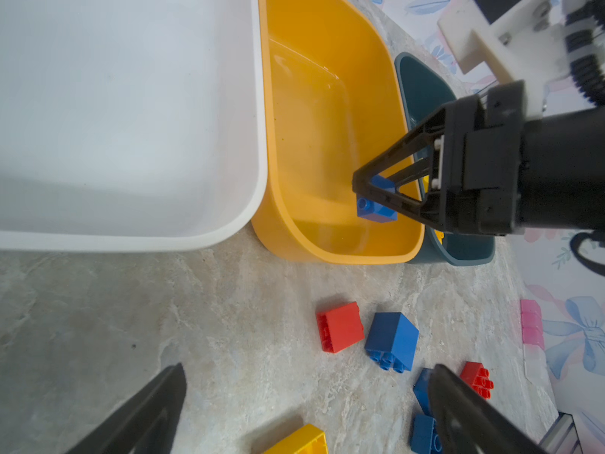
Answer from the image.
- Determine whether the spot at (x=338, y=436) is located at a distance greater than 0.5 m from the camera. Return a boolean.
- False
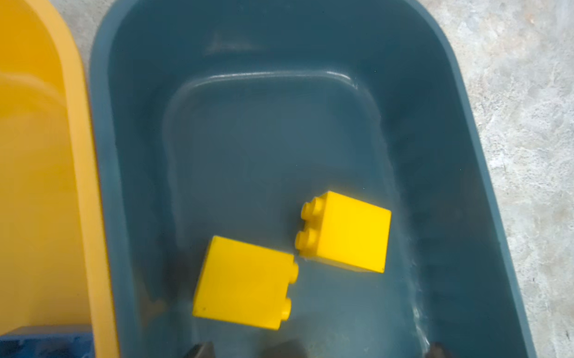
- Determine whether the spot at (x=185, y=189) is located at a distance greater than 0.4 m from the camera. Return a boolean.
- False
